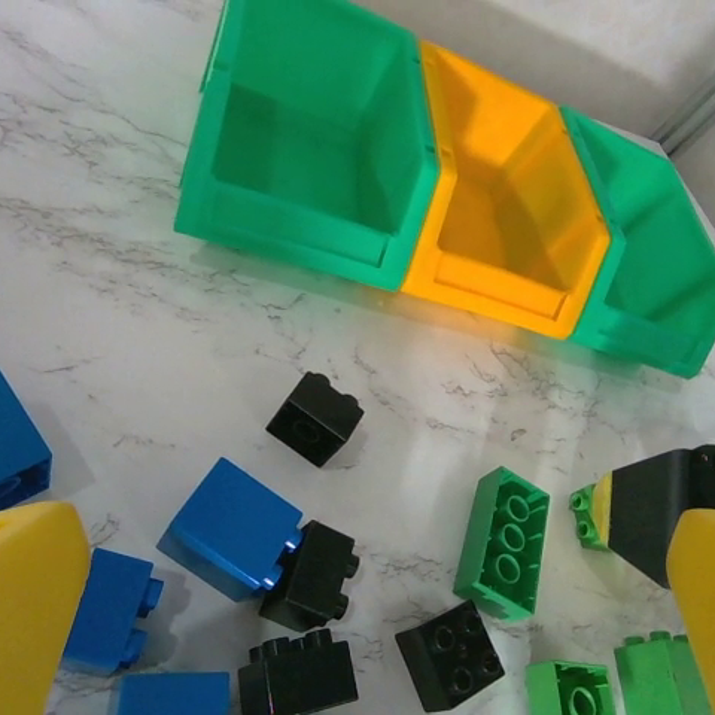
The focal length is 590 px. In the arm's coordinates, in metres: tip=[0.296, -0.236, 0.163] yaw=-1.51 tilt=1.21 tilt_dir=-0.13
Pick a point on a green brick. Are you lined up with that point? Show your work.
Green brick: at (498, 574)
Spot straight below the gripper: (177, 667)
Gap right in the image ≈ 0.126 m
Gap up in the image ≈ 0.045 m
Image right, in the arm's axes = (cos(yaw), sin(yaw)) = (cos(-1.51), sin(-1.51)) = (0.061, -0.998)
Image up, in the arm's axes = (-sin(yaw), cos(yaw)) = (0.998, 0.061)
Move = gap right × image right + gap up × image up = 0.126 × (0.061, -0.998) + 0.045 × (0.998, 0.061) = (0.053, -0.123) m
New position = tip + move = (0.296, -0.236) + (0.053, -0.123) = (0.349, -0.359) m
Length of the move = √(0.053² + (-0.123)²) = 0.134 m
Lined up (within 0.02 m)? 0.134 ≥ 0.02, so no
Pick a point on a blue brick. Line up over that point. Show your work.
Blue brick: at (233, 529)
Spot straight below the gripper: (177, 667)
Gap right in the image ≈ 0.003 m
Gap up in the image ≈ 0.040 m
Image right, in the arm's axes = (cos(yaw), sin(yaw)) = (cos(-1.51), sin(-1.51)) = (0.061, -0.998)
Image up, in the arm's axes = (-sin(yaw), cos(yaw)) = (0.998, 0.061)
Move = gap right × image right + gap up × image up = 0.003 × (0.061, -0.998) + 0.040 × (0.998, 0.061) = (0.040, -0.001) m
New position = tip + move = (0.296, -0.236) + (0.040, -0.001) = (0.336, -0.237) m
Length of the move = √(0.040² + (-0.001)²) = 0.040 m
Lined up to begin with (within 0.02 m)? 0.040 ≥ 0.02, so no
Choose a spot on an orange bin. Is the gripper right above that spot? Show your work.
Orange bin: at (514, 237)
Spot straight below the gripper: (177, 667)
Gap right in the image ≈ 0.174 m
Gap up in the image ≈ 0.292 m
Image right, in the arm's axes = (cos(yaw), sin(yaw)) = (cos(-1.51), sin(-1.51)) = (0.061, -0.998)
Image up, in the arm's axes = (-sin(yaw), cos(yaw)) = (0.998, 0.061)
Move = gap right × image right + gap up × image up = 0.174 × (0.061, -0.998) + 0.292 × (0.998, 0.061) = (0.302, -0.156) m
New position = tip + move = (0.296, -0.236) + (0.302, -0.156) = (0.598, -0.392) m
Length of the move = √(0.302² + (-0.156)²) = 0.340 m
Lined up (within 0.02 m)? 0.340 ≥ 0.02, so no
